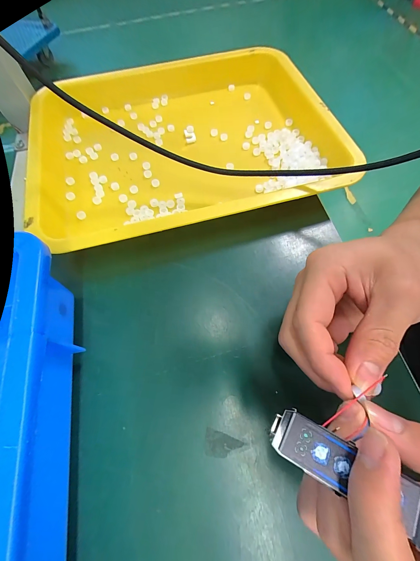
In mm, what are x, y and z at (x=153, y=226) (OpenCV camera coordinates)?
(-49, -47, 210)

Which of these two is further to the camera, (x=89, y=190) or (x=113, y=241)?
(x=89, y=190)

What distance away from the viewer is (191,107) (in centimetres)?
32.3

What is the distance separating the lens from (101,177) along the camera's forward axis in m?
0.27

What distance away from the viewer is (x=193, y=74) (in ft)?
1.04

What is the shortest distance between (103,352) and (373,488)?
18.7cm

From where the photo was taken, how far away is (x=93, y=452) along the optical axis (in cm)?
16.9

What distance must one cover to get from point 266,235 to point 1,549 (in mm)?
250

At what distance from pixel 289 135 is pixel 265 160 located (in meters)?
0.05

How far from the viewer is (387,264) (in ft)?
0.45

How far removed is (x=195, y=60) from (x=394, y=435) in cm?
41.9

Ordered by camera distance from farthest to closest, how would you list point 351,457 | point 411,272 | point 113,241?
point 113,241
point 411,272
point 351,457

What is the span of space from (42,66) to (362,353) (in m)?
2.79

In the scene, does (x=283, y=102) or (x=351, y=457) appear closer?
(x=351, y=457)

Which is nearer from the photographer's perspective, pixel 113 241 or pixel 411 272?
pixel 411 272

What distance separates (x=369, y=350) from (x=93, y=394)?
0.19 meters

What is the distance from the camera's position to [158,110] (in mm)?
319

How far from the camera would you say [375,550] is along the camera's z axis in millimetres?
74

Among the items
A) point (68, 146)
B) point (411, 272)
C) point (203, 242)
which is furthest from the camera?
point (68, 146)

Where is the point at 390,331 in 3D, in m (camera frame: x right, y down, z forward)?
(0.092, 0.026, 0.122)

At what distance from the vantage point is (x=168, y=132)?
30.0 cm

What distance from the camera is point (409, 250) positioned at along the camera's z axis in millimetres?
146

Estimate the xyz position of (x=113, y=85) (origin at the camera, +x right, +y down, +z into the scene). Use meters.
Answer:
(-0.122, -0.246, 0.303)
